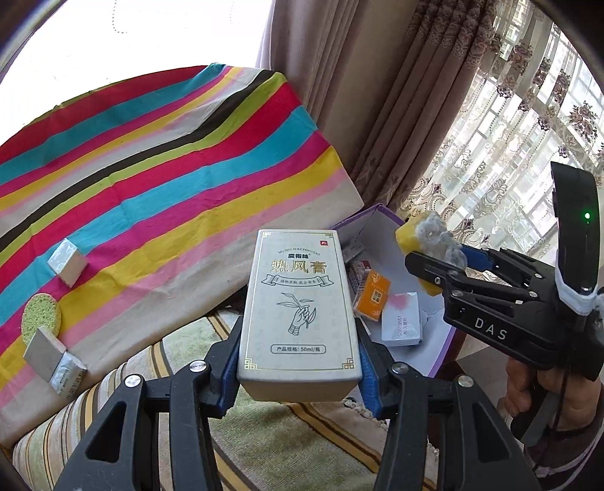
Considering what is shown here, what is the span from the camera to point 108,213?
0.26 meters

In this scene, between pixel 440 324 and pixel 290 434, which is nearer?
pixel 290 434

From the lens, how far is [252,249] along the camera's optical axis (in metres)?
0.28

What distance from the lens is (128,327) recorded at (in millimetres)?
188

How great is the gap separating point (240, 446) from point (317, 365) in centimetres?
7.7

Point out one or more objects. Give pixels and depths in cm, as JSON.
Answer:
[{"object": "carton", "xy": [298, 302], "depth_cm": 10.4}]

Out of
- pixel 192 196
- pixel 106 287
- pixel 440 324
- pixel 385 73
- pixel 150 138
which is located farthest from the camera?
pixel 385 73

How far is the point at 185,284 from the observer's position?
0.769ft

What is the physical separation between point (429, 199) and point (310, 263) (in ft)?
3.62

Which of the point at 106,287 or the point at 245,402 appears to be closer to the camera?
the point at 245,402

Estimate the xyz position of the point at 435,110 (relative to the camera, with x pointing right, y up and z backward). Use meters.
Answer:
(0.507, 0.556, -0.617)

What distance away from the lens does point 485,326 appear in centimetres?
8.6

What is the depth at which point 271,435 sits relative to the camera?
107 millimetres

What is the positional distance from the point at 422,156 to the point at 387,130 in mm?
180

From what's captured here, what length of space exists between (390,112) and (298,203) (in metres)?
0.75

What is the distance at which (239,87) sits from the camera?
41.5cm

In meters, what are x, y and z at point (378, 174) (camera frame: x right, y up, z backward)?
(0.358, 0.383, -0.941)

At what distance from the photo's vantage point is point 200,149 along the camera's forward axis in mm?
394
